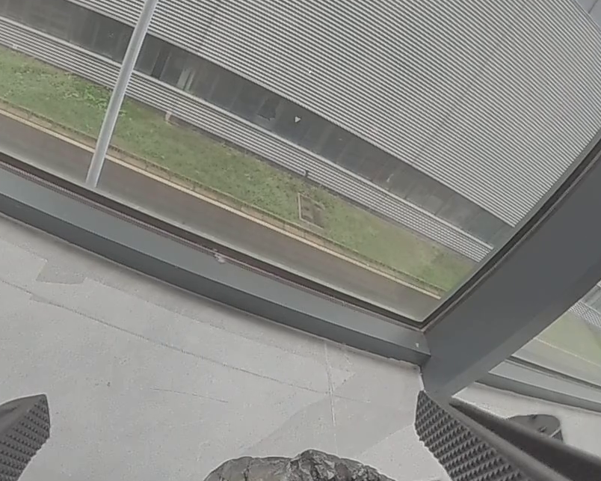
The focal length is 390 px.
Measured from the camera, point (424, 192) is 66.4 centimetres away.
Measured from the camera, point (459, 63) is 53.0 centimetres away.
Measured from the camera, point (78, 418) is 40.2 centimetres away.
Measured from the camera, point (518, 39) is 51.2 centimetres away.
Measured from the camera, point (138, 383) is 48.1 centimetres away.
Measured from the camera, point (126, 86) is 49.8 centimetres away.
